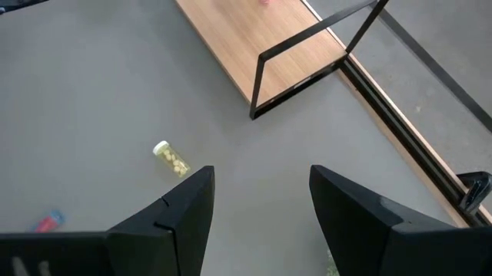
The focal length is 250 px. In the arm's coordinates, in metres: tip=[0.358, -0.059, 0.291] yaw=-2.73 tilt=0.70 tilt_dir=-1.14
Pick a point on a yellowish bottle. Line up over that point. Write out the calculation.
Yellowish bottle: at (164, 152)
Spot straight below the gripper: (254, 211)
Gap right in the picture ~ -0.142 m
Gap up in the picture ~ 0.088 m
Picture right, in the arm's axes = (cos(yaw), sin(yaw)) = (cos(-2.73), sin(-2.73)) = (-0.916, -0.400)
Picture up, in the arm's axes = (-sin(yaw), cos(yaw)) = (0.400, -0.916)
Move = gap right * picture right + gap up * picture up = -0.142 * (-0.916, -0.400) + 0.088 * (0.400, -0.916) = (0.165, -0.024) m
Goal = tip + move = (0.358, -0.059) + (0.165, -0.024) = (0.523, -0.083) m
Distance to move = sqrt(0.165**2 + (-0.024)**2) = 0.167 m
Lined up already (within 0.02 m)? 0.167 >= 0.02, so no
